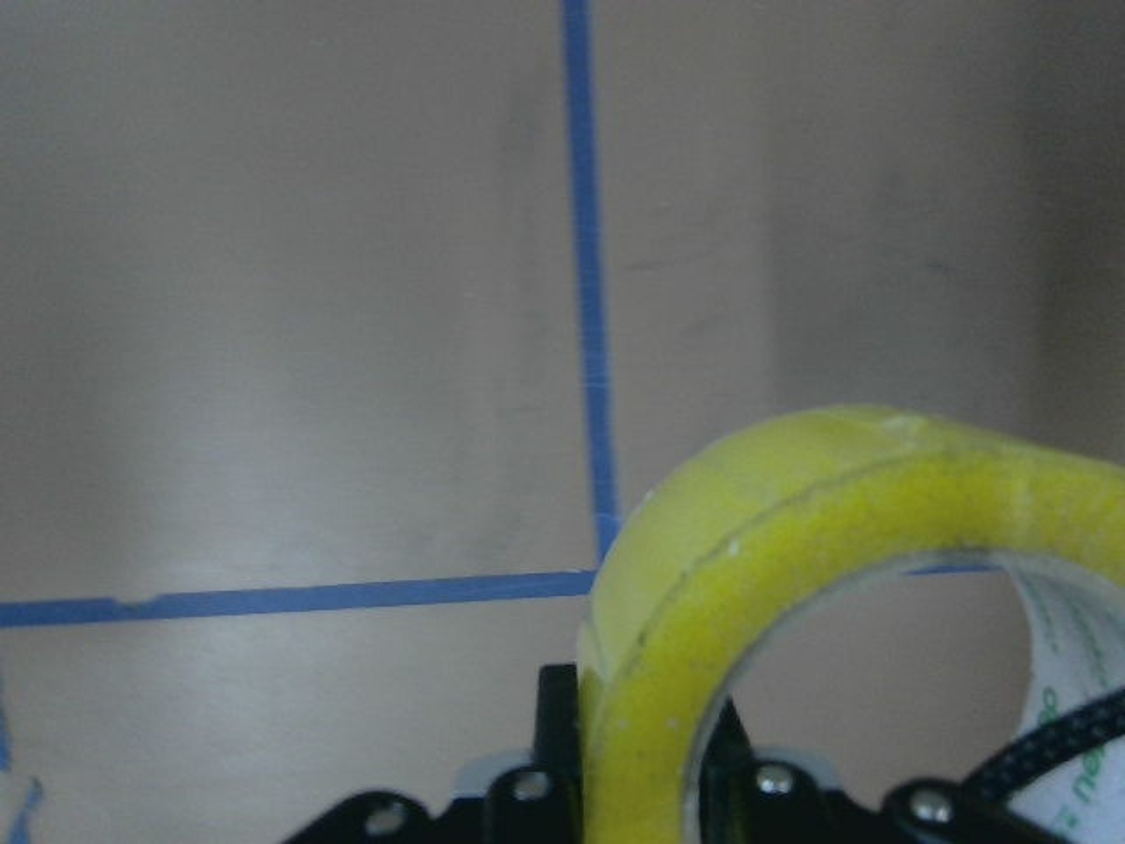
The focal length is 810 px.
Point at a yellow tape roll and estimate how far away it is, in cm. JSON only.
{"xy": [802, 502], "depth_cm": 12.1}
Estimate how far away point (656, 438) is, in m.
0.309
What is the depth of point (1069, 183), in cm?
30.0
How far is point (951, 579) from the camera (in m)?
0.323
